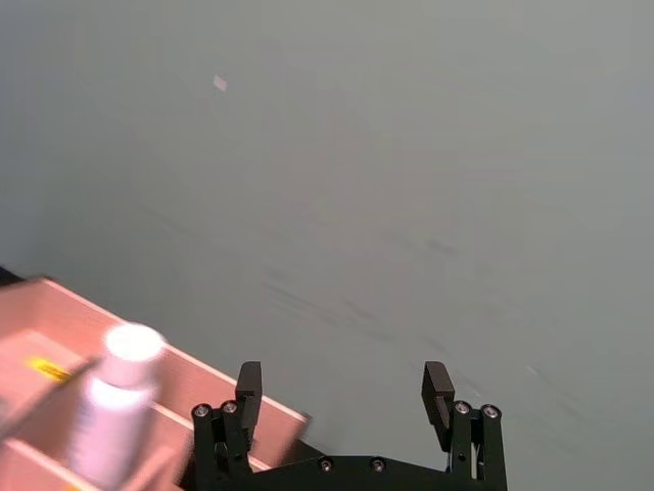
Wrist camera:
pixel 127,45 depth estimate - 20 inches
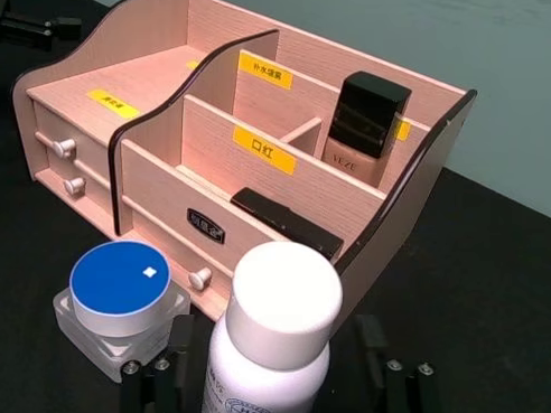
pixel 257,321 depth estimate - 5 inches
